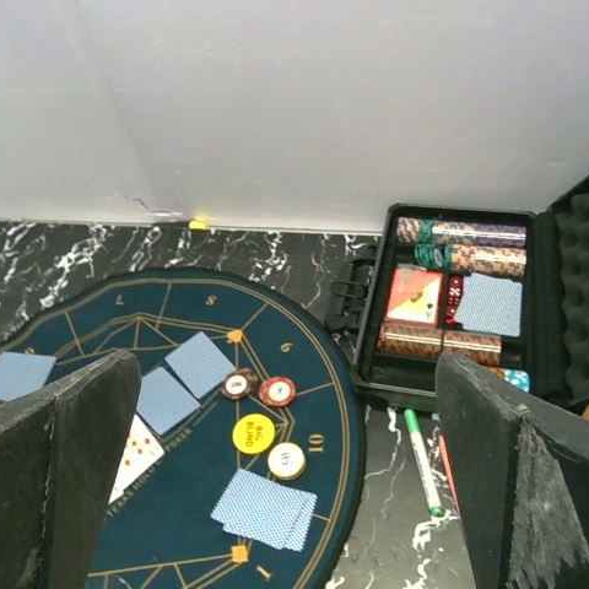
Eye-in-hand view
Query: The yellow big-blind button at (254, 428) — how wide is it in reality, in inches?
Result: 2.0 in
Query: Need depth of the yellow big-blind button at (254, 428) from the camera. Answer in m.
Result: 0.640 m
